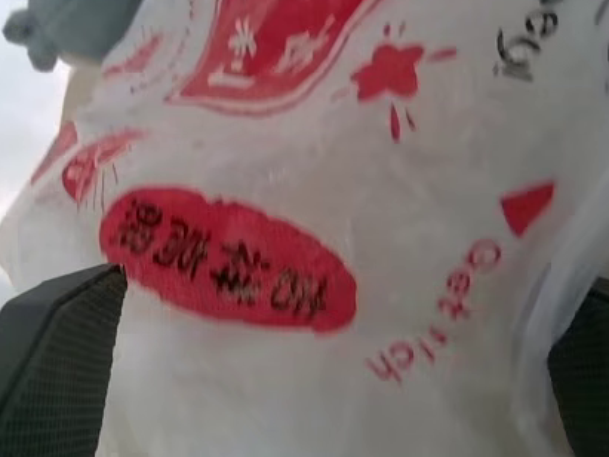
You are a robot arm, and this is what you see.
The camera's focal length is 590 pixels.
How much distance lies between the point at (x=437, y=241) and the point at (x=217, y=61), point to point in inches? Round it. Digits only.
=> 4
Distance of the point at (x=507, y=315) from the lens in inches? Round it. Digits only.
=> 4
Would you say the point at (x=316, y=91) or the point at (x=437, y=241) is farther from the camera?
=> point at (x=316, y=91)
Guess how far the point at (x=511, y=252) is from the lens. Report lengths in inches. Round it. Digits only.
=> 4
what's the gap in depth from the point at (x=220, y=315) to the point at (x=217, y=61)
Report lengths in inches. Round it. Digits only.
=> 3
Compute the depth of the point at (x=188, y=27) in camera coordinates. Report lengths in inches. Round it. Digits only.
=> 8
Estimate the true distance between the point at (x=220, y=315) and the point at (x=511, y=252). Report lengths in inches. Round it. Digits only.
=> 2
